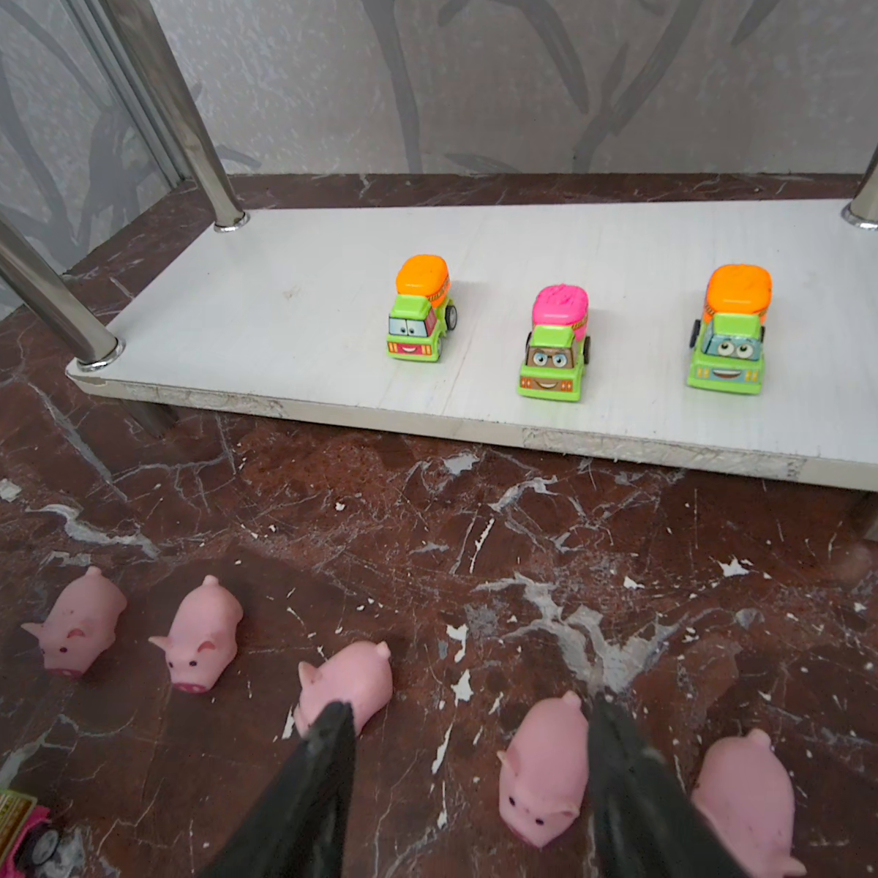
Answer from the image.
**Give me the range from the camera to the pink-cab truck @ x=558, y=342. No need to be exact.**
about 224 mm

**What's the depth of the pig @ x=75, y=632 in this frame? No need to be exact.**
about 252 mm

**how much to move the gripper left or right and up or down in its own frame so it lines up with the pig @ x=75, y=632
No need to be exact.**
left by 195 mm, then down by 107 mm

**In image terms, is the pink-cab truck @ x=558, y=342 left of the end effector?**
no

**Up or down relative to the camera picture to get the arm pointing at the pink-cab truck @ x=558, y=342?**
up

